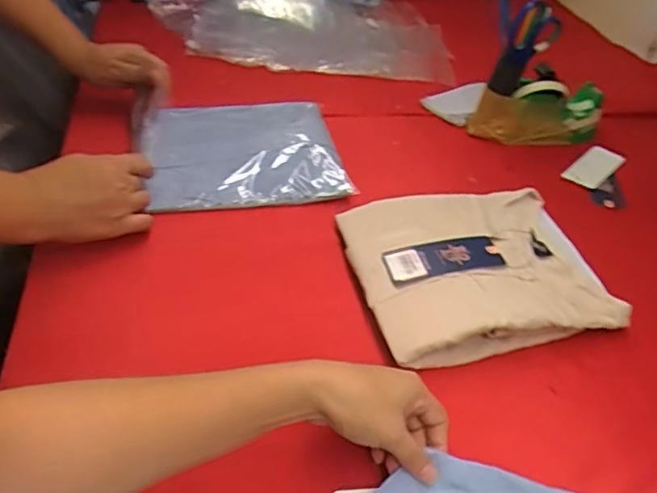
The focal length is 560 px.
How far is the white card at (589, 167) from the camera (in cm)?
81.1
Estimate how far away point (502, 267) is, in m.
0.58
